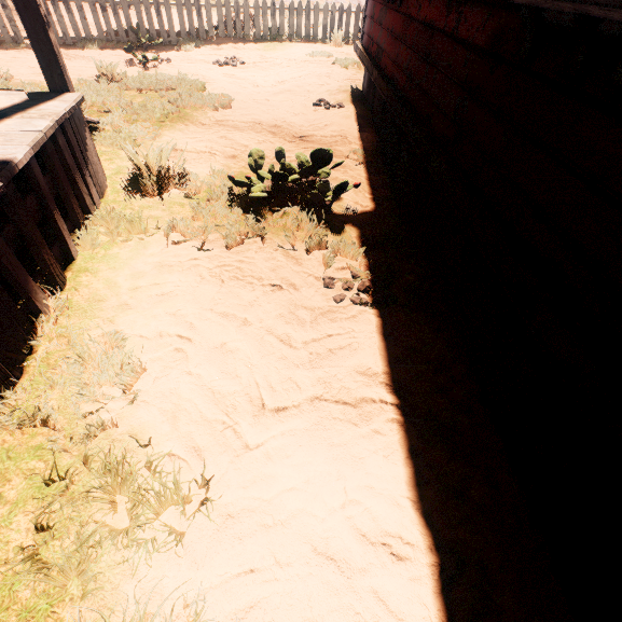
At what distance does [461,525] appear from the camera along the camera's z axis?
1.65m

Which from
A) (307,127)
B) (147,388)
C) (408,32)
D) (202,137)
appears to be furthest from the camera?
(307,127)

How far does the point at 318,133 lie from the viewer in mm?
5217

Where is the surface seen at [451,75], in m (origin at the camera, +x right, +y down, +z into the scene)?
(1.00, -1.67, 2.38)

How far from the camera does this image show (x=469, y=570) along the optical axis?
1.54 m

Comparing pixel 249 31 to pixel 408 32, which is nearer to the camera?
pixel 408 32

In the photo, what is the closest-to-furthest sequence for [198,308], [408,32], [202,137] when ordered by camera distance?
1. [198,308]
2. [408,32]
3. [202,137]

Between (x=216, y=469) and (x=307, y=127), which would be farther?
(x=307, y=127)

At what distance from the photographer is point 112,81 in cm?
630

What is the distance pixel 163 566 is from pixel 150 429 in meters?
0.63

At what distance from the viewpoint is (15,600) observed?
4.56 feet

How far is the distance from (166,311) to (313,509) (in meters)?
1.63

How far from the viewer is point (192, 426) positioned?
1909mm

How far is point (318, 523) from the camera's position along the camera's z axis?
1617 millimetres

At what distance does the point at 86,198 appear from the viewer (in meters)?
3.09

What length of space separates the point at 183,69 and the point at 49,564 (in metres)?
9.10

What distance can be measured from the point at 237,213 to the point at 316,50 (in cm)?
828

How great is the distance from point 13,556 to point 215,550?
801 millimetres

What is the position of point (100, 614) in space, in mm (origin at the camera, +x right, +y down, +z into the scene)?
(-745, 1076, 1273)

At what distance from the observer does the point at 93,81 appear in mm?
6311

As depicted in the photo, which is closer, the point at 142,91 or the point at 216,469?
the point at 216,469

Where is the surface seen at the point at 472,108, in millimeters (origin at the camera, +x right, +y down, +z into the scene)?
(1017, -1276, 2109)

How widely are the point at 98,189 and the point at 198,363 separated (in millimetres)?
2426
